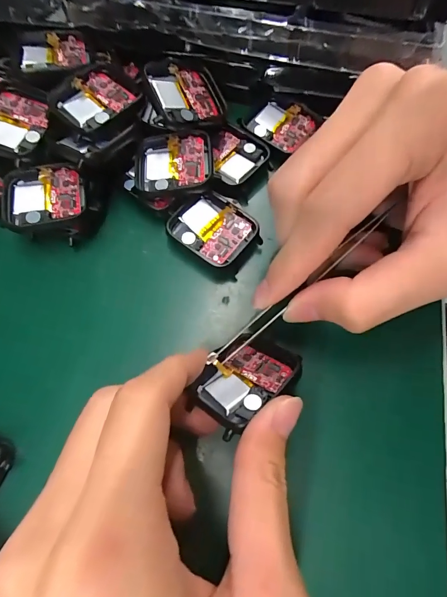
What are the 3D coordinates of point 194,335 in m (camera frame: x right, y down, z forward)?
(-0.016, 0.021, 0.192)

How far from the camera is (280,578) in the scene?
94 millimetres

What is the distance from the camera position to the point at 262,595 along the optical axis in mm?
91

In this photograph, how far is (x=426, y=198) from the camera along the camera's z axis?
127mm

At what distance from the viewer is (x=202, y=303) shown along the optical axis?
195 millimetres

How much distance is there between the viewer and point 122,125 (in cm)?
18.0

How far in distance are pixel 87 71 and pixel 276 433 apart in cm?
20.3

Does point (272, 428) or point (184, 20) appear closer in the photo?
point (272, 428)

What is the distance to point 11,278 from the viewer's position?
0.182 metres

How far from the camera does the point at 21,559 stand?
0.264 ft

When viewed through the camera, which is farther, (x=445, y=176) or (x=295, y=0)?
(x=295, y=0)

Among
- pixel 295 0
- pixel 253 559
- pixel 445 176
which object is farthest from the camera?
pixel 295 0

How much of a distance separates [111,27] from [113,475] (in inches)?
8.77

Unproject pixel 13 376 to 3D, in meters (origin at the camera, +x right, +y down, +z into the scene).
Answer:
(-0.102, 0.038, 0.165)

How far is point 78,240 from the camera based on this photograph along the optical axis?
7.19 inches

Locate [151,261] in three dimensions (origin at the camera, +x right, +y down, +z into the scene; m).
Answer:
(-0.041, -0.021, 0.191)

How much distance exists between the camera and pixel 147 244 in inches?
7.51

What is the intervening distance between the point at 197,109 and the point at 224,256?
86mm

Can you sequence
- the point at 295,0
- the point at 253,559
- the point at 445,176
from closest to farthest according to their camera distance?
the point at 253,559 → the point at 445,176 → the point at 295,0

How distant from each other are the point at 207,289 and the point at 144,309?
3.8cm

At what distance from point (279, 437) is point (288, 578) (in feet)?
0.129

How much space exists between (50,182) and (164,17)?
10.9cm
